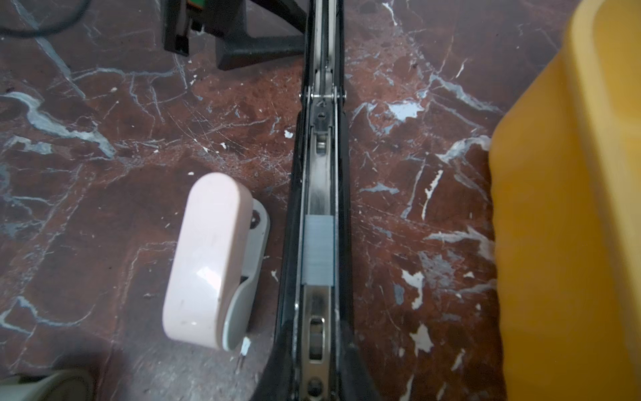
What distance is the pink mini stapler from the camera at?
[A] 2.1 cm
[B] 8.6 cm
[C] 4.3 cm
B
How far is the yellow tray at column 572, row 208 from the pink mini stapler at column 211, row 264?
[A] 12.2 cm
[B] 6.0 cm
A
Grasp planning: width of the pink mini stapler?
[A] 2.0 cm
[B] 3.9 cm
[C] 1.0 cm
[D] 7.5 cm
B
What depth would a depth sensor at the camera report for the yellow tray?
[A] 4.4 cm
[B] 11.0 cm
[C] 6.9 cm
C
